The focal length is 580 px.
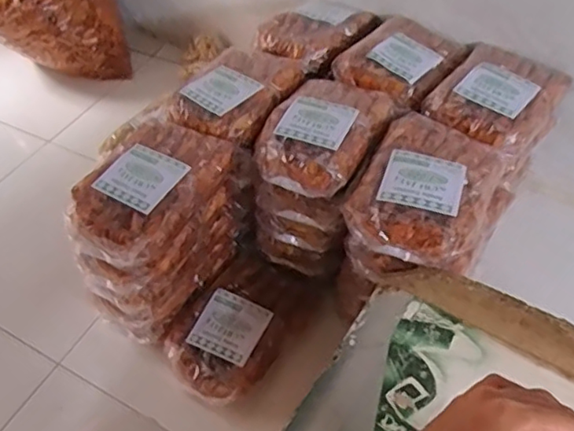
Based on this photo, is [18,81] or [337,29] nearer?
[337,29]

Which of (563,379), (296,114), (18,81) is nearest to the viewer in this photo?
(563,379)

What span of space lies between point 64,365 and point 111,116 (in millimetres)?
664

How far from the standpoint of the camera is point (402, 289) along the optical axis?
2.481 ft

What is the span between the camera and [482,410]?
1.201 ft

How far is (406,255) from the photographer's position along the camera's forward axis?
75.0cm

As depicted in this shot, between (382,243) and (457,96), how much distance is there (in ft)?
0.934

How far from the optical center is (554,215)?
1.074 metres

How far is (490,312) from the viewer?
2.287 feet

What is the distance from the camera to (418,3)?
1059 mm

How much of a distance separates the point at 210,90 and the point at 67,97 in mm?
703

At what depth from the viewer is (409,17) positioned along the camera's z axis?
107.3cm

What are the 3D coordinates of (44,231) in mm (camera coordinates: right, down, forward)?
(-586, 38, 1327)

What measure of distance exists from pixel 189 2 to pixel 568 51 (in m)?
0.868

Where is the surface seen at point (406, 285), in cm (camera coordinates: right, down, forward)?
(14.4, 8.5, 75.1)

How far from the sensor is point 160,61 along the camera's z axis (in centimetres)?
140.8

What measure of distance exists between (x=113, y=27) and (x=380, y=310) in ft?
3.178

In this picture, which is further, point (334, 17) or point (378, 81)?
point (334, 17)

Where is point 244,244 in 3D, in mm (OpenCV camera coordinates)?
(-78, 48, 1016)

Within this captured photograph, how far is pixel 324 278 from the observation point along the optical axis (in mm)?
931

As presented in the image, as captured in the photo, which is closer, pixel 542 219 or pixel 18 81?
pixel 542 219

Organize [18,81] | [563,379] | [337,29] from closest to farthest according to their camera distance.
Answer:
[563,379] < [337,29] < [18,81]

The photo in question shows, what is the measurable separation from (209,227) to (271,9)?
58.7cm
